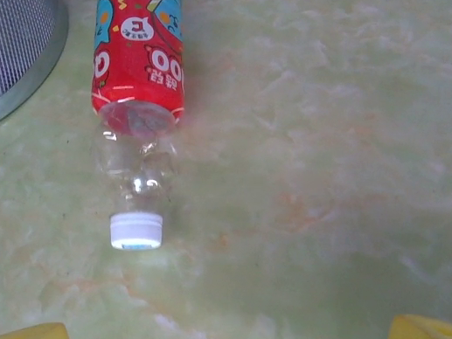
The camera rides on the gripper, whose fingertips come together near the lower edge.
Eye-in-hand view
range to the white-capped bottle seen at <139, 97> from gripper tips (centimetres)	15.8
